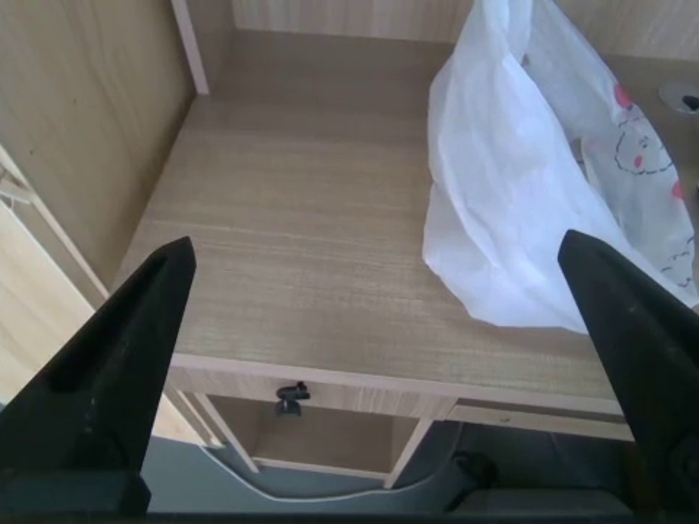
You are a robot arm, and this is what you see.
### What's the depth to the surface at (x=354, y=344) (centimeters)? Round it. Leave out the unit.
38

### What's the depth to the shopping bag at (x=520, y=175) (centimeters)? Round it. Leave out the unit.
36

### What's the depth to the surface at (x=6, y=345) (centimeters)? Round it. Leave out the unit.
60

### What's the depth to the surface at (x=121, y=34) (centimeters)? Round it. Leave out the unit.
42

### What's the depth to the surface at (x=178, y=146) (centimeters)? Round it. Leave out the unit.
50

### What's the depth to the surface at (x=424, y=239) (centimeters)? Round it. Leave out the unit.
42

